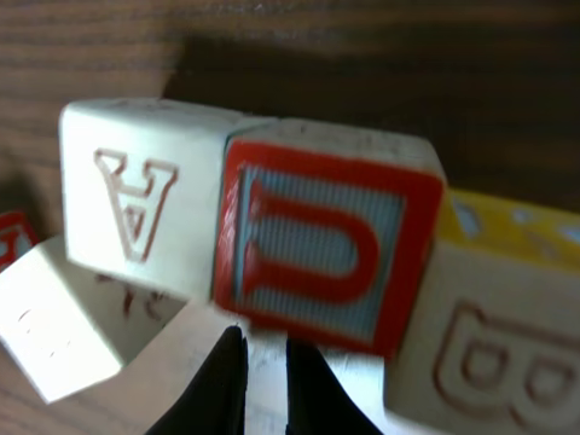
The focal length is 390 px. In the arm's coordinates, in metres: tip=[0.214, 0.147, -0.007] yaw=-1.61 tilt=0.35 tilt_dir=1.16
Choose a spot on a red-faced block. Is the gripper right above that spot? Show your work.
Red-faced block: pixel (332, 186)
Spot straight below the gripper: (267, 342)
Error right in the image ≈ 0.019 m
Error up in the image ≈ 0.050 m
Image right, in the arm's axes = (cos(yaw), sin(yaw)) = (cos(-1.61), sin(-1.61)) = (-0.039, -0.999)
Image up, in the arm's axes = (-sin(yaw), cos(yaw)) = (0.999, -0.039)
Move = error right * image right + error up * image up = 0.019 * (-0.039, -0.999) + 0.050 * (0.999, -0.039) = (0.049, -0.021) m
Goal = tip + move = (0.214, 0.147) + (0.049, -0.021) = (0.263, 0.126) m
Length of the move = sqrt(0.049^2 + (-0.021)^2) = 0.053 m
Lined up (within 0.02 m)? 0.053 >= 0.02, so no
